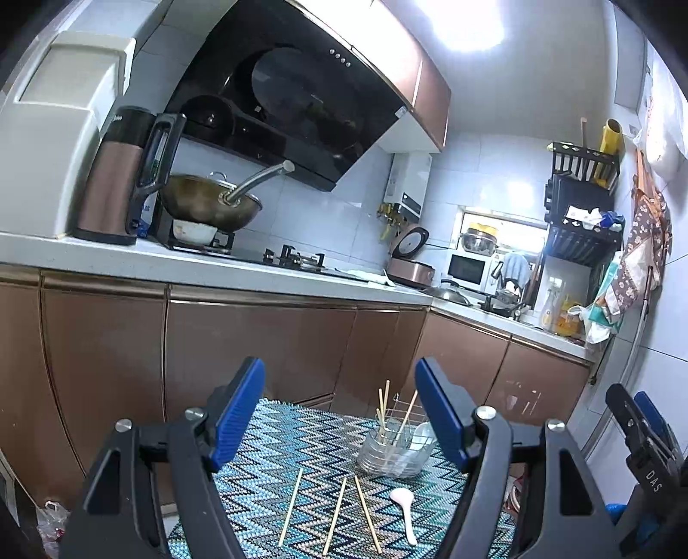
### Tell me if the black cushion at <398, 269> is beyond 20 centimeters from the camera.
There isn't a black cushion in this view.

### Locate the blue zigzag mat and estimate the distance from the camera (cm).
<275, 456>, 45.1 centimeters

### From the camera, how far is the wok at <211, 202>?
57.4 centimeters

